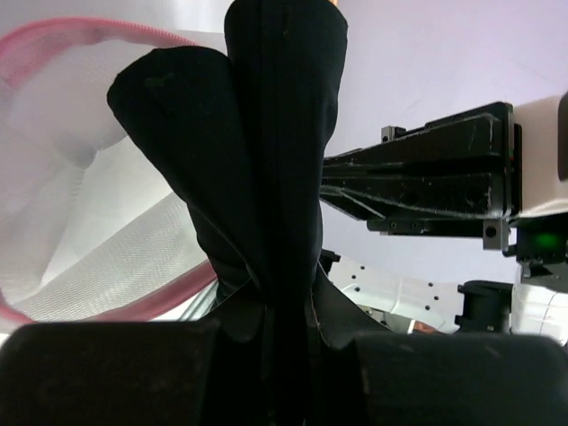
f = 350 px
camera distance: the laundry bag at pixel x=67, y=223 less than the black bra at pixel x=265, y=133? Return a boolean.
false
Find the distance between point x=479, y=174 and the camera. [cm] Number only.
17.5
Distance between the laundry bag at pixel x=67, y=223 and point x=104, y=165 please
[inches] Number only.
1.7
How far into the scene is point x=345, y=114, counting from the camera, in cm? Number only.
75.6
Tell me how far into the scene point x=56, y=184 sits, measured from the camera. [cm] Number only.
19.6
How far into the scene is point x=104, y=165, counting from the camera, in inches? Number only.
9.0
